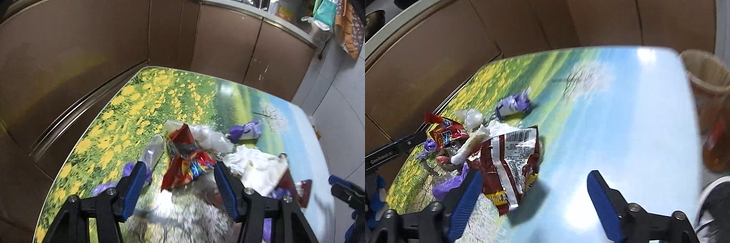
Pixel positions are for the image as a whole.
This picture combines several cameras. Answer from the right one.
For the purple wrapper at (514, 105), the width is 32 mm.
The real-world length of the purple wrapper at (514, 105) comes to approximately 63 mm.
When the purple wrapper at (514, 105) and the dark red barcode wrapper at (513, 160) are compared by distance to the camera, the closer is the dark red barcode wrapper.
